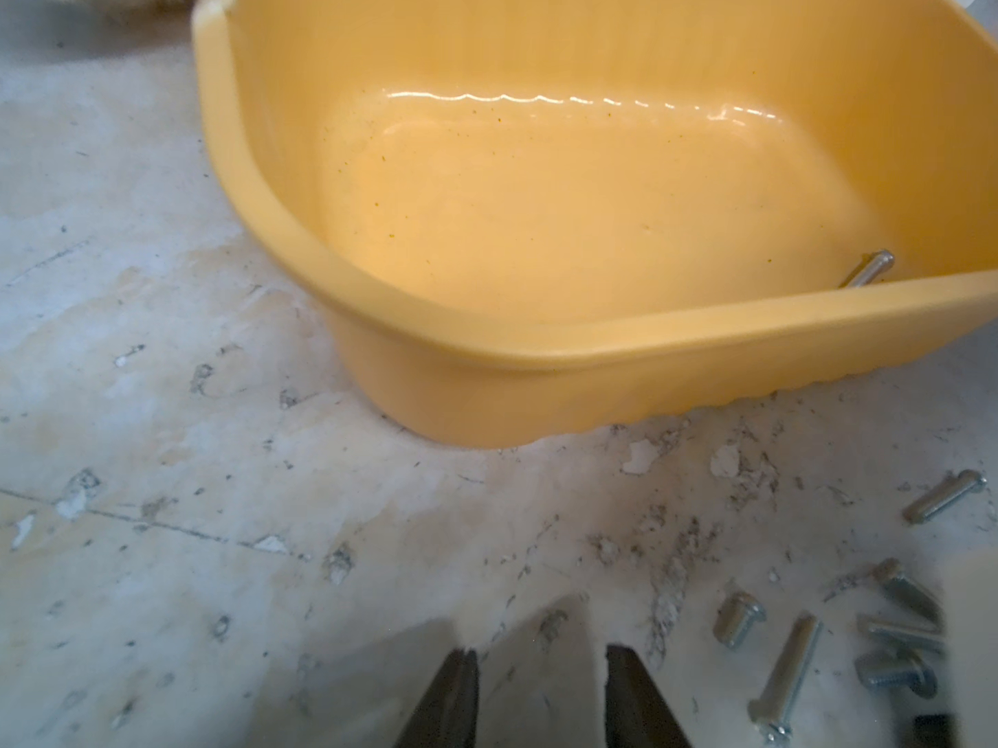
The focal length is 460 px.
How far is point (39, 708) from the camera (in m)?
0.088
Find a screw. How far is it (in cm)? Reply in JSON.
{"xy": [770, 708], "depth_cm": 11.6}
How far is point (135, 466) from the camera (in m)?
0.109
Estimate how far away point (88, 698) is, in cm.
9.0
